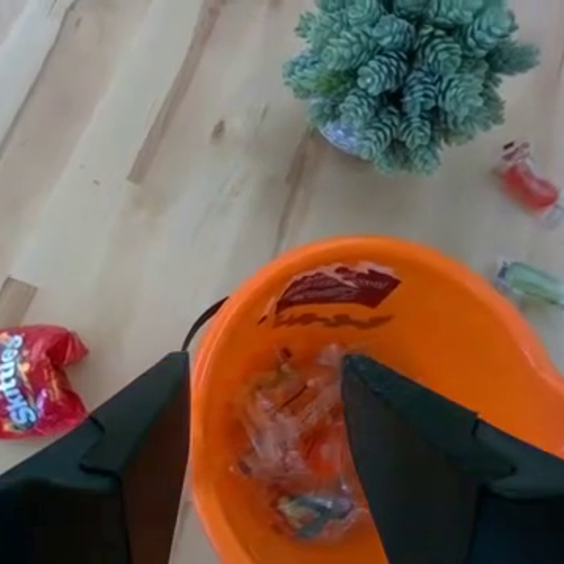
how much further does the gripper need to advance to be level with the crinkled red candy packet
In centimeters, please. about 16.1 cm
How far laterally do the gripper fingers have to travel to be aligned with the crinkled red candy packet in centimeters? 11.9 cm to the left
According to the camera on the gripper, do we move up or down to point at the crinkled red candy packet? down
